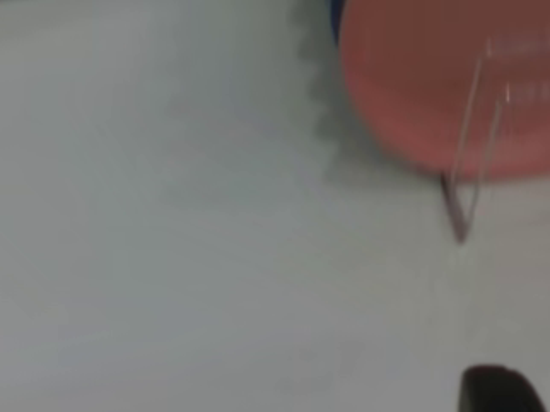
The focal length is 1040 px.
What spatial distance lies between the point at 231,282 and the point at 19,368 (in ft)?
0.39

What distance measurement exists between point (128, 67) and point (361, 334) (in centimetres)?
25.3

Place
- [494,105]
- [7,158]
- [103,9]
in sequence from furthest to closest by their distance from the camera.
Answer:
1. [103,9]
2. [7,158]
3. [494,105]

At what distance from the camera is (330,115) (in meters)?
0.64

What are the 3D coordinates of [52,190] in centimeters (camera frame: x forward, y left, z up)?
(62.0, 13.1, 0.9)

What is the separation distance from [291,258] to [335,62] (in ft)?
0.52

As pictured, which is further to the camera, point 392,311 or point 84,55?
point 84,55

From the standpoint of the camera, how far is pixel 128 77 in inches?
26.61

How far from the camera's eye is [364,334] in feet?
1.77

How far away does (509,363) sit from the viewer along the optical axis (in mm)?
524

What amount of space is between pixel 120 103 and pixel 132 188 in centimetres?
7.3

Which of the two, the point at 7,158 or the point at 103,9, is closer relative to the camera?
the point at 7,158

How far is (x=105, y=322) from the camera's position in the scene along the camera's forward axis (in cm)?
55.8

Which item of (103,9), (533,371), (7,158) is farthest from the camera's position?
(103,9)

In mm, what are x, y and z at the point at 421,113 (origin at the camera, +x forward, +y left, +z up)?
(575, -80, 51)

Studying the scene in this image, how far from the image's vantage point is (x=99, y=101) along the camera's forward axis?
664 mm

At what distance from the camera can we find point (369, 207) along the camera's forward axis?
59.4 cm

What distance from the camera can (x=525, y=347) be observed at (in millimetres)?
529

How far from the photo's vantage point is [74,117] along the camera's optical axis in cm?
65.7

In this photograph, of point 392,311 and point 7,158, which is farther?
point 7,158

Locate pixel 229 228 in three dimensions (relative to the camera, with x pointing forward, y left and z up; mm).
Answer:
(591, 26, -13)

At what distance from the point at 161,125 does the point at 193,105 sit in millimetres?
25

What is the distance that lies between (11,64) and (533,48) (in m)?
0.34
